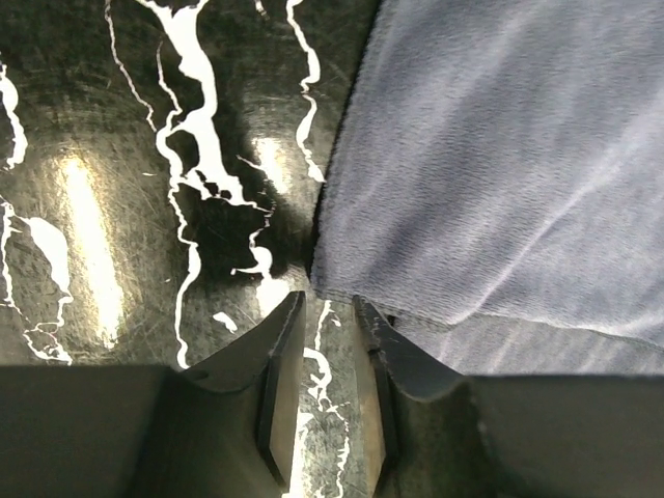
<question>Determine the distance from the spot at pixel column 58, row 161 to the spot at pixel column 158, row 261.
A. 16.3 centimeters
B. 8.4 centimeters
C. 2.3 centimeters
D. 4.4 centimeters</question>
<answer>D.</answer>
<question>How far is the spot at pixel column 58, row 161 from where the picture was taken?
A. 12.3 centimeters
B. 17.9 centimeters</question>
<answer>A.</answer>
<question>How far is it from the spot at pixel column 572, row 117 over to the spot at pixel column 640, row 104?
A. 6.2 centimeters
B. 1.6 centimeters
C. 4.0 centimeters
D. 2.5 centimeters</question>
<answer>C.</answer>
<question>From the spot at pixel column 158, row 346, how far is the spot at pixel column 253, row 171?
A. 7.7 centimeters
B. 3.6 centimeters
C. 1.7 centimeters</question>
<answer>A.</answer>
